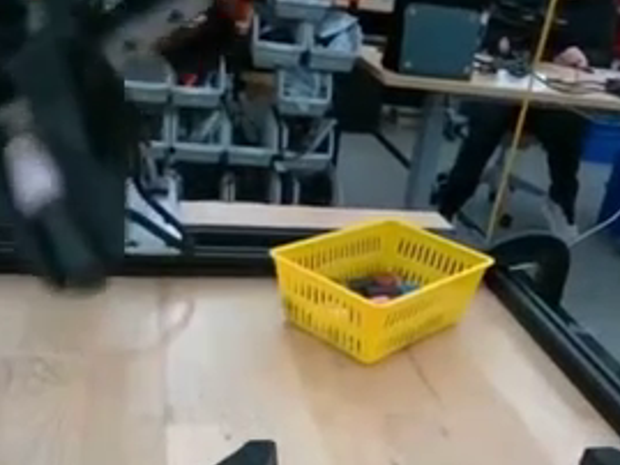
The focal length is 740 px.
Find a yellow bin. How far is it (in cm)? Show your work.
Pixel: (379, 247)
Edges: (286, 316), (488, 257)
Span in the image = sqrt((488 - 286)**2 + (316 - 257)**2) = 210 px
Actual span ~ 17.5 cm
Depth = focal length * actual span / span in the image = 740 * 17.5 / 210 = 61.7 cm
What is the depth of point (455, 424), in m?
0.495
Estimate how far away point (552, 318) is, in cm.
61.8
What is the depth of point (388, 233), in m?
0.661
